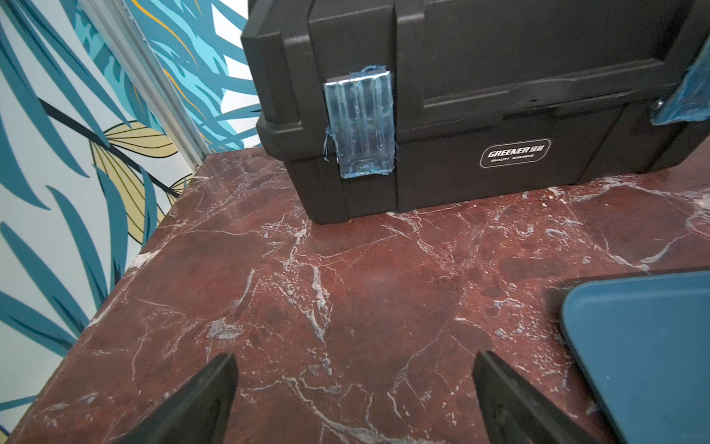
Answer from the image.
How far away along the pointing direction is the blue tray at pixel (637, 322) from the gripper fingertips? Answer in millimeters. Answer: 56 mm
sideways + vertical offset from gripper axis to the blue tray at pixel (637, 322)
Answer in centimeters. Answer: 18.9 cm right / 4.4 cm down
